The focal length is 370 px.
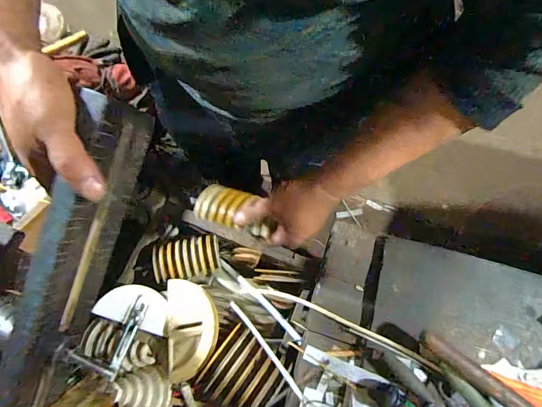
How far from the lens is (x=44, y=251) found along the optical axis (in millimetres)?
275

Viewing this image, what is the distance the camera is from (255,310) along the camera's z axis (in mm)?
712

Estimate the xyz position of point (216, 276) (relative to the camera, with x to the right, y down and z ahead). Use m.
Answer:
(-0.106, 0.142, 0.699)

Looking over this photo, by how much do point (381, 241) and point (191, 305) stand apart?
0.34 meters

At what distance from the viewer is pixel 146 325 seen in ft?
2.01

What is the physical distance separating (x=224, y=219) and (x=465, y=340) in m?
0.38

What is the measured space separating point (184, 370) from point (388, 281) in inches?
14.12

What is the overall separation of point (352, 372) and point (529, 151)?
4.182ft

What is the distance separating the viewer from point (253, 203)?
51.2 cm

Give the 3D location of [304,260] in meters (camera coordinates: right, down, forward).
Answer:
(0.066, 0.112, 0.709)

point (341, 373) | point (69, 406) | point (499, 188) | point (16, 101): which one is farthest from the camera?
point (499, 188)

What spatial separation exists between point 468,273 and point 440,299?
6.2 centimetres

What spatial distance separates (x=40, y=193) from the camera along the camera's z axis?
60.8 cm

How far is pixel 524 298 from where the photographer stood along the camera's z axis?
533mm

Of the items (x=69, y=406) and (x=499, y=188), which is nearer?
(x=69, y=406)

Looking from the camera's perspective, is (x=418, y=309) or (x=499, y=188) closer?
(x=418, y=309)

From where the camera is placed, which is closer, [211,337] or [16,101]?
[16,101]

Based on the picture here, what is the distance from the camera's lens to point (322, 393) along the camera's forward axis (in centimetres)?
52.0

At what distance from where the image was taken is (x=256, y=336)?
1.985 feet

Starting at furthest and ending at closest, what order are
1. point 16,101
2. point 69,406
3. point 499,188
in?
point 499,188
point 69,406
point 16,101

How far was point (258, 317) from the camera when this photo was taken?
27.72 inches

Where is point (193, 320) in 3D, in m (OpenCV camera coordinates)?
(-0.133, 0.200, 0.613)

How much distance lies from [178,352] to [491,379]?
0.46 meters
